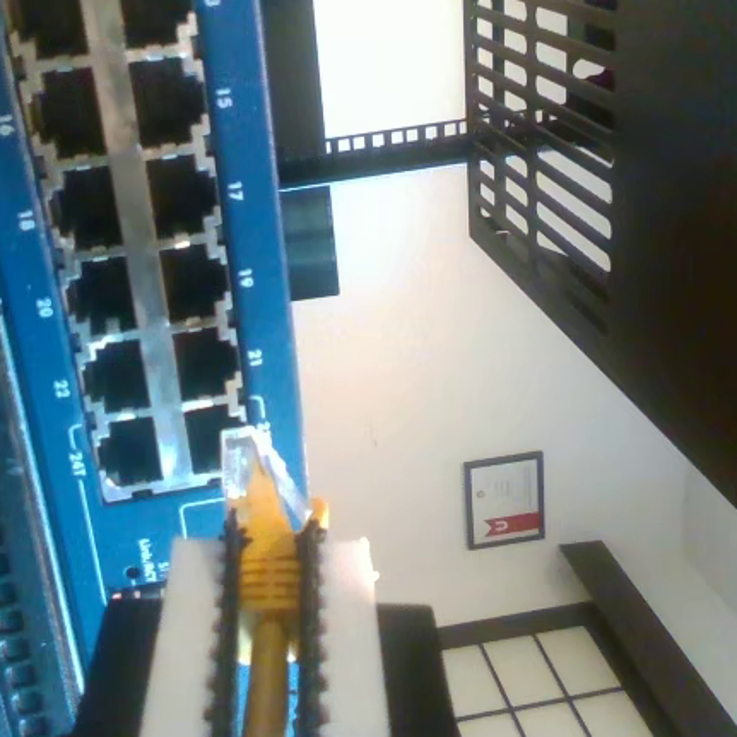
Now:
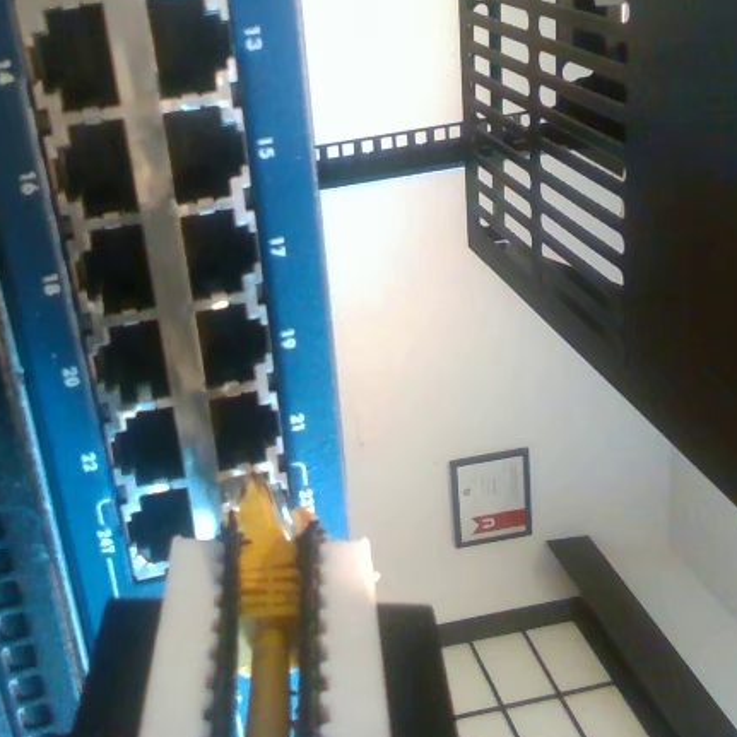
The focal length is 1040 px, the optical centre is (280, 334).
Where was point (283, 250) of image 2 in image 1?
[240, 194]
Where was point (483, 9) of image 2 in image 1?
[486, 2]
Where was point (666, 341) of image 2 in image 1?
[648, 323]
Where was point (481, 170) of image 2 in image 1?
[483, 161]
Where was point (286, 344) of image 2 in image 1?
[244, 283]
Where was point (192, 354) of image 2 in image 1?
[156, 290]
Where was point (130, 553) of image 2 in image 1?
[100, 476]
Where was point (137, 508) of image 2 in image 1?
[106, 434]
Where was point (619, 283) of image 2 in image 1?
[607, 269]
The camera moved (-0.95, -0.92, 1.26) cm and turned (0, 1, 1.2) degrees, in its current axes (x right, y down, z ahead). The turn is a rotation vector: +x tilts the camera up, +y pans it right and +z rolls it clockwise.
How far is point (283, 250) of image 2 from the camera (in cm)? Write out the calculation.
Same point in image 1: (240, 194)
Lens distortion: small
Corrected for the turn = (240, 194) rotated by (0, -1, -1.2) degrees = (219, 195)
Disparity in x = 219 - 283 = -64 px
Pixels from centre = 219 - 280 = -61 px
Depth = (focal length × move right - pixels from centre × move ahead) / disparity = (1040 × (-0.95) - (-61) × 1.26) / (-64) = (-988 - (-76.86)) / (-64) = -911.14 / (-64) = 14.2 cm
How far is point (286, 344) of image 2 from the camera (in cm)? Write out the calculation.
Same point in image 1: (244, 283)
Lens distortion: small
Corrected for the turn = (244, 283) rotated by (0, -1, -1.2) degrees = (225, 284)
Disparity in x = 225 - 286 = -61 px
Pixels from centre = 225 - 280 = -55 px
Depth = (focal length × move right - pixels from centre × move ahead) / disparity = (1040 × (-0.95) - (-55) × 1.26) / (-61) = (-988 - (-69.3)) / (-61) = -918.7 / (-61) = 15.1 cm
